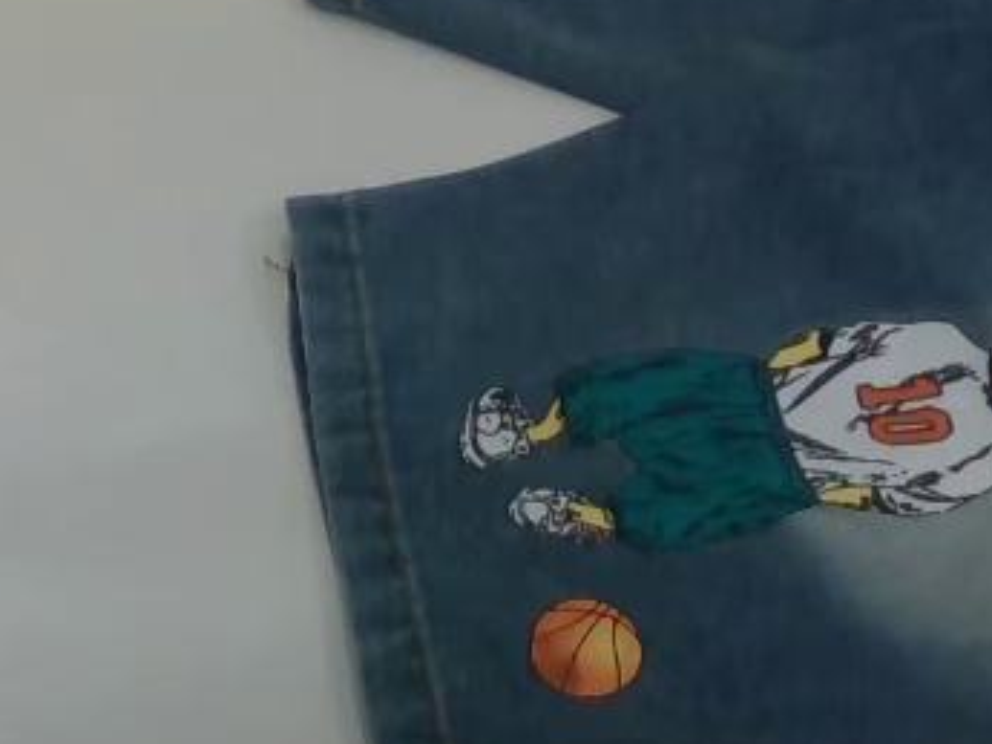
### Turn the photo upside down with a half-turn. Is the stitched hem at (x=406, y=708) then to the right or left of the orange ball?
right

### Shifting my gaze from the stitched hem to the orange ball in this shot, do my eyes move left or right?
right

